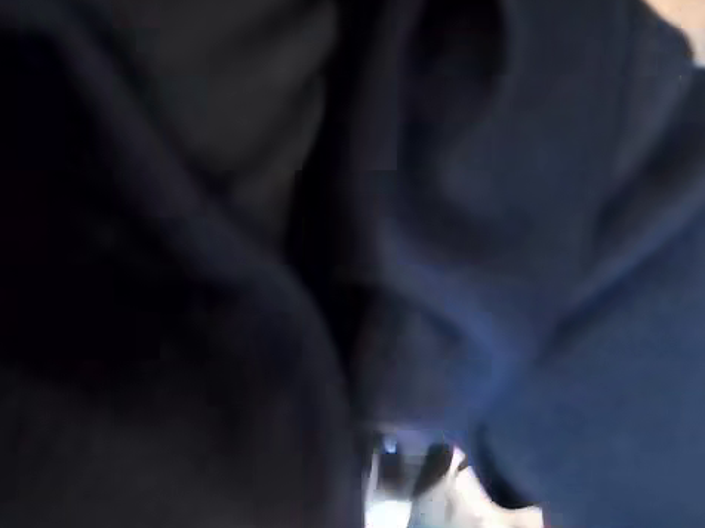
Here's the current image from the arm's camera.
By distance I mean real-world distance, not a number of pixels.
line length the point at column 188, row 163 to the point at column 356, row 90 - 2.6 centimetres.
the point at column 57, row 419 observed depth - 6.2 centimetres.
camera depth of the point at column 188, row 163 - 6.9 centimetres.
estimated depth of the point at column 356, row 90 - 6.8 centimetres.
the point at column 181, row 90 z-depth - 6.4 centimetres.
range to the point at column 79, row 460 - 6.2 centimetres.
